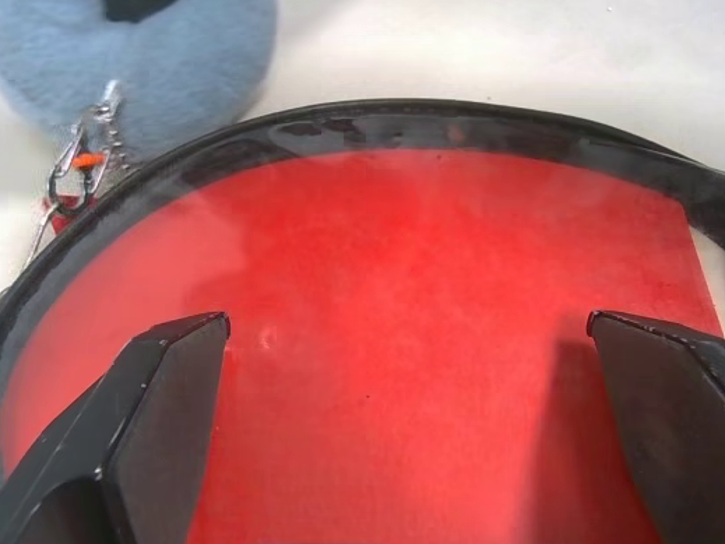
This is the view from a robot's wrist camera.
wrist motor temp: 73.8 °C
Prompt: If I'm looking through this camera, how far away is the spot at (380, 351) (m)?
Response: Approximately 0.108 meters.

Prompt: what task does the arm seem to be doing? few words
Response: Possibly reaching for a red, black-edged object

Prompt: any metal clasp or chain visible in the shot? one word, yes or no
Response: Yes

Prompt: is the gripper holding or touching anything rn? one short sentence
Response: The jaws are open on either side of a red surface, and nothing is clearly gripped.

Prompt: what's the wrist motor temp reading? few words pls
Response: 73.8 °C

